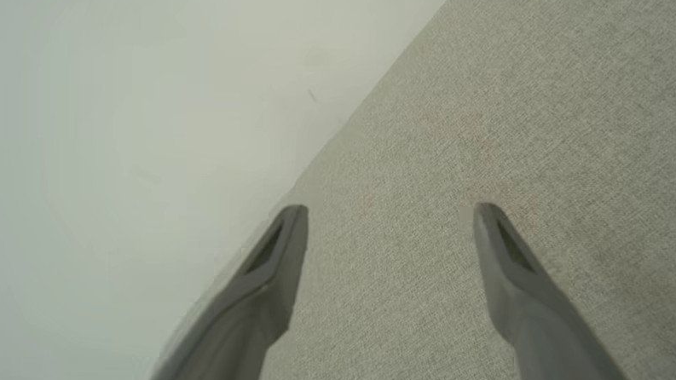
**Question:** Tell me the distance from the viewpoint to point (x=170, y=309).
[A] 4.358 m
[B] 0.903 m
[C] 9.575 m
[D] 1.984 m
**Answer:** [B]

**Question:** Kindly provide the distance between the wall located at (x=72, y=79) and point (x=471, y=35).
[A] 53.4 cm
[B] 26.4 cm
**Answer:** [A]

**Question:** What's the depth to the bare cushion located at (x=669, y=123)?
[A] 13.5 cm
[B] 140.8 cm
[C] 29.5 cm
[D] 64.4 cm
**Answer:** [A]

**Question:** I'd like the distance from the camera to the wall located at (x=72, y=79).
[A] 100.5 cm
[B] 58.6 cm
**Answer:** [B]

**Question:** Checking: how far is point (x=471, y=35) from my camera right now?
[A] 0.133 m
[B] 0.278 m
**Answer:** [B]

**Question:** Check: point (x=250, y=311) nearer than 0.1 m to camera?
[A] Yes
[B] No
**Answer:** [A]

